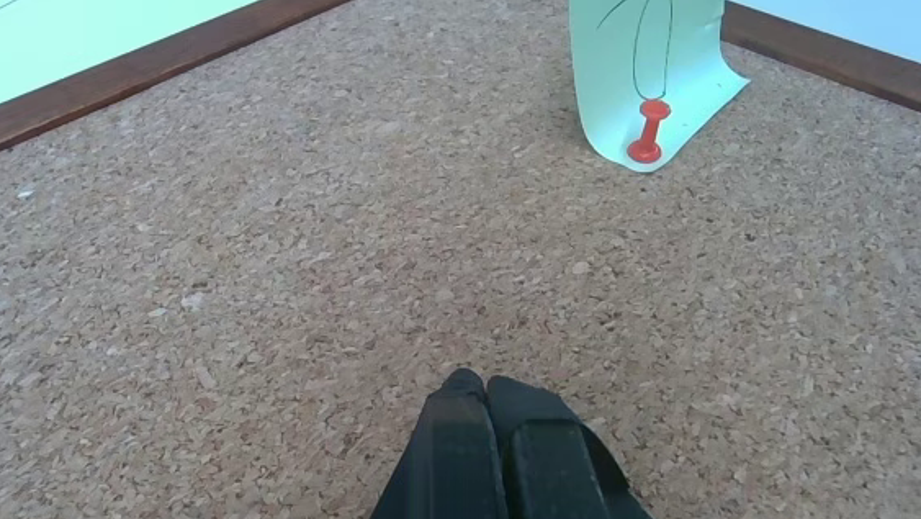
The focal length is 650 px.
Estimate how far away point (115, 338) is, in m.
0.12
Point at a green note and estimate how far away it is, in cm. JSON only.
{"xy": [646, 5], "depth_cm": 14.1}
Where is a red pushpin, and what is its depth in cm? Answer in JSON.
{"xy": [643, 151], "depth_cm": 14.6}
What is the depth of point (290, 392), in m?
0.11
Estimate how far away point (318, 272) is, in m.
0.13
